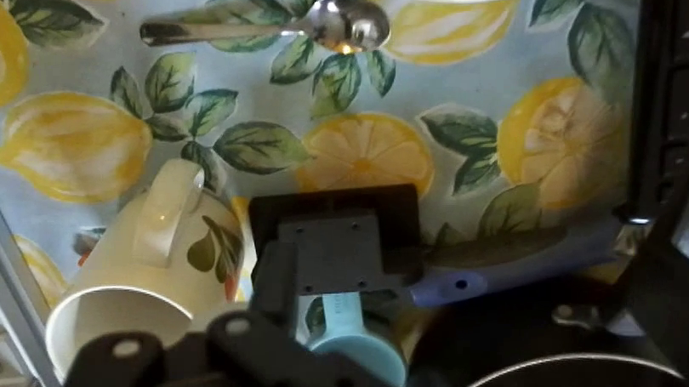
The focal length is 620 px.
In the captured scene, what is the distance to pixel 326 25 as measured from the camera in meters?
0.307

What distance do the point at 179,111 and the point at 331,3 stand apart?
0.107 meters

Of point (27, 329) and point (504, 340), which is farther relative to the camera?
point (27, 329)

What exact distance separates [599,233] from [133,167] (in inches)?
10.60

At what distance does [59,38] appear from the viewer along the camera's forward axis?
33.0cm

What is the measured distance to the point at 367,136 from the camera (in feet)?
1.151

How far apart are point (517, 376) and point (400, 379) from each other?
8.8cm

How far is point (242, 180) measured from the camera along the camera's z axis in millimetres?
368

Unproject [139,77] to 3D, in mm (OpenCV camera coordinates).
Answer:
(-111, -63, 339)

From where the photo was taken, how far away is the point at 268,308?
12.7cm

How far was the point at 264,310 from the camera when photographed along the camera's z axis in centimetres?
12.6

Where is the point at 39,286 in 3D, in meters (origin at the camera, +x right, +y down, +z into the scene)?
(-0.201, 0.061, 0.414)

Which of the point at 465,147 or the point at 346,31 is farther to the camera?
the point at 465,147

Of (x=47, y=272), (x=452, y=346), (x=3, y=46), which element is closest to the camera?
(x=3, y=46)

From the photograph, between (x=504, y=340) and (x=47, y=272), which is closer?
(x=504, y=340)

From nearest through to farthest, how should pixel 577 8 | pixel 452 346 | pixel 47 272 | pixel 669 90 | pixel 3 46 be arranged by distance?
pixel 669 90 < pixel 577 8 < pixel 3 46 < pixel 452 346 < pixel 47 272

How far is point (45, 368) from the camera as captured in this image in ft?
1.334

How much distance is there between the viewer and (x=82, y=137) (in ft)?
1.177

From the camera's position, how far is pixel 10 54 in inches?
13.22

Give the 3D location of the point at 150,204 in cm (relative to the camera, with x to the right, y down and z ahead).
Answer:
(-9.7, 0.6, 31.3)

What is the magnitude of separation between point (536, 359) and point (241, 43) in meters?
0.226

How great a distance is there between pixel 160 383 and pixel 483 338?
28.0cm

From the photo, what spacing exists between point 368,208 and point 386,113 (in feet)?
0.177
